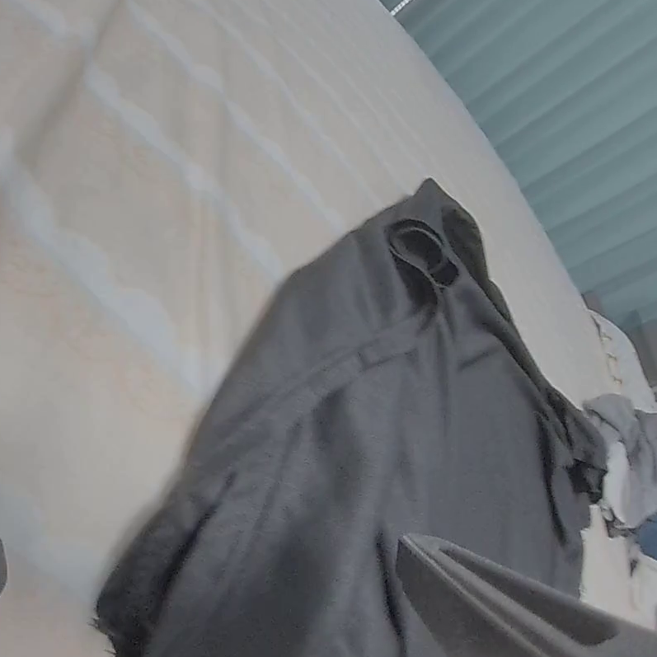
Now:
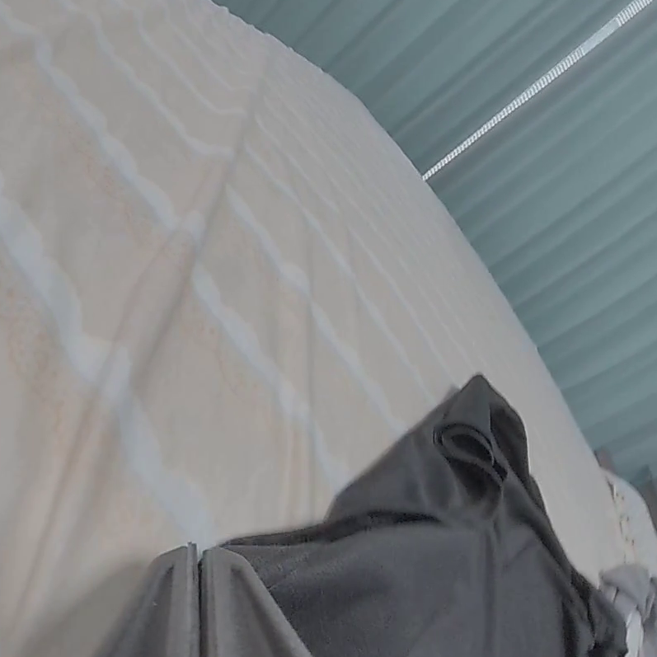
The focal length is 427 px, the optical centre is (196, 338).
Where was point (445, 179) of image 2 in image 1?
[414, 14]
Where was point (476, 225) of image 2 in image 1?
[450, 61]
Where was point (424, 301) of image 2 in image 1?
[372, 113]
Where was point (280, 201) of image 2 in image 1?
[194, 14]
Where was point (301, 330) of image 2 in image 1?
[213, 122]
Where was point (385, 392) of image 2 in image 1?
[315, 184]
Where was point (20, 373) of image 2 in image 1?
out of view
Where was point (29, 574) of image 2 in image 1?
out of view
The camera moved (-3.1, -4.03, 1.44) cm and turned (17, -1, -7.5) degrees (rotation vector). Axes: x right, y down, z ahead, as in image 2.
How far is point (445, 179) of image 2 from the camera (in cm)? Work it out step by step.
In image 1: (414, 14)
Lens distortion: too large to triangulate
Estimated depth ≈ 136.5 cm
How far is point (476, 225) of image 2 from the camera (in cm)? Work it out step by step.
In image 1: (450, 61)
Lens distortion: too large to triangulate
Estimated depth ≈ 135.2 cm
